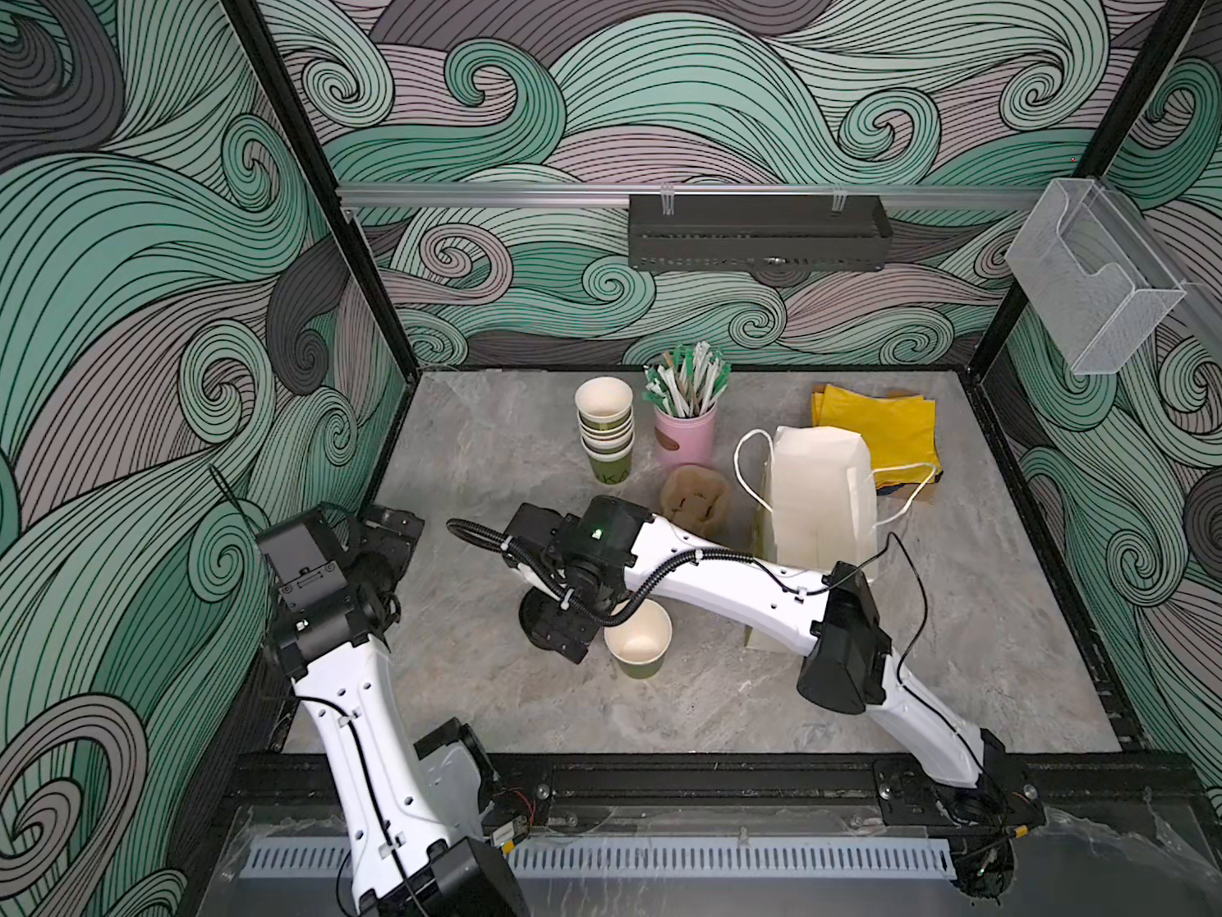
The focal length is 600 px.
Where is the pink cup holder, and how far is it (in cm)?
(677, 441), 99.5 cm
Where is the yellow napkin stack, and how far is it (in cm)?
(902, 434), 106.6 cm
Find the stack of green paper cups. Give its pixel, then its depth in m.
(604, 405), 0.968 m
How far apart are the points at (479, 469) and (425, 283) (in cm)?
36.7
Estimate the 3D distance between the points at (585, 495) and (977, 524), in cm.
66.7
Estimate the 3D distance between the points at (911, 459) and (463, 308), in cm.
88.3
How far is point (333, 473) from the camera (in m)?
1.00
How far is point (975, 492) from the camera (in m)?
1.04
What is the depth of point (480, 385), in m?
1.21
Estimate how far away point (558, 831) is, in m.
0.72
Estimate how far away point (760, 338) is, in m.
1.23
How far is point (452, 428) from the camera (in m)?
1.14
